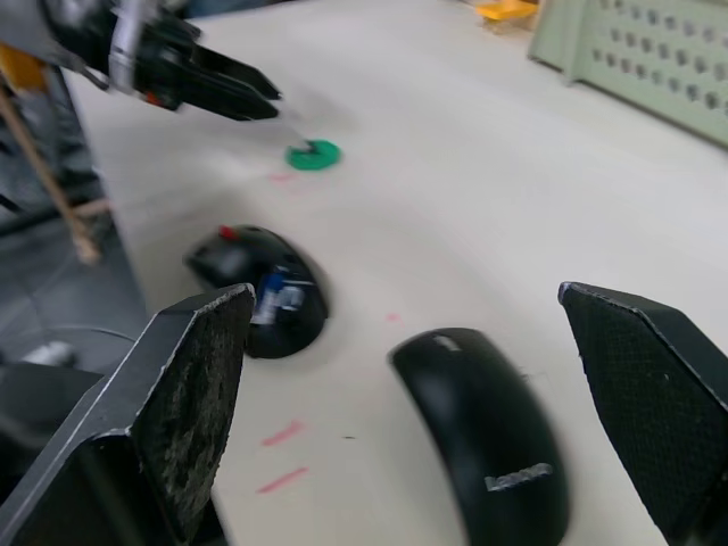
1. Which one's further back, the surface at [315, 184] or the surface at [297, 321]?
surface at [315, 184]
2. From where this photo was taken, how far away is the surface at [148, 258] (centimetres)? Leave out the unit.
30.7
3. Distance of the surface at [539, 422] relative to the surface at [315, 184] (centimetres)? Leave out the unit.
24.5
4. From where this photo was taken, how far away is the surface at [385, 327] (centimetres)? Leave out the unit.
25.7
